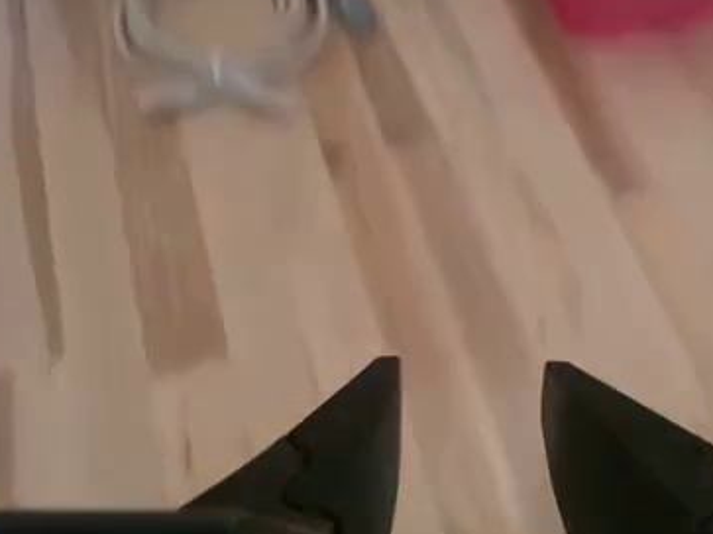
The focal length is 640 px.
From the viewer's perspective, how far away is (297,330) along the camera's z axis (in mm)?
387

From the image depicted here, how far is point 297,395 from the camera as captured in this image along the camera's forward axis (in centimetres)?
37.0

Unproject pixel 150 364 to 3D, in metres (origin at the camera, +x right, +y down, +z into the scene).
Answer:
(-0.119, 0.057, 0.383)

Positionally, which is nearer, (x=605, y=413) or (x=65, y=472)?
(x=605, y=413)

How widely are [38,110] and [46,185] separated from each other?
0.06 meters

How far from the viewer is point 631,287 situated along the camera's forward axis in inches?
15.21

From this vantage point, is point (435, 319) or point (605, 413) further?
point (435, 319)

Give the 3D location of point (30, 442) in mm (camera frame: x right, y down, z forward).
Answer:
(-179, 97, 367)

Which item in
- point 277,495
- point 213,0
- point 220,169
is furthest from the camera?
point 213,0

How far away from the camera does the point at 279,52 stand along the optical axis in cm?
47.9

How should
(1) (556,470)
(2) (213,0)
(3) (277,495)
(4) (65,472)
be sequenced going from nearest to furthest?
(3) (277,495) < (1) (556,470) < (4) (65,472) < (2) (213,0)

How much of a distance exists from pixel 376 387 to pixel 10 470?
13.49 inches

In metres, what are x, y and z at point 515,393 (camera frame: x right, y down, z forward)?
(0.093, 0.074, 0.363)

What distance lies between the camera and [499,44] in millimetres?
474

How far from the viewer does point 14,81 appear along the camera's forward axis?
18.83 inches

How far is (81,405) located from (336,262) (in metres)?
0.17

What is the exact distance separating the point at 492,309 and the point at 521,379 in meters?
0.05

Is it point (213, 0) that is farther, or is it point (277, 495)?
point (213, 0)

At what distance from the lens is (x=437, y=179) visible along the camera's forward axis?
0.43 m

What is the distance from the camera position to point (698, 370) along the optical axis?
0.36m

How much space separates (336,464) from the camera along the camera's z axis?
0.07 meters

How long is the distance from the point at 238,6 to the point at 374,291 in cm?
25.9

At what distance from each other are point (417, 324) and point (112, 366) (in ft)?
0.59
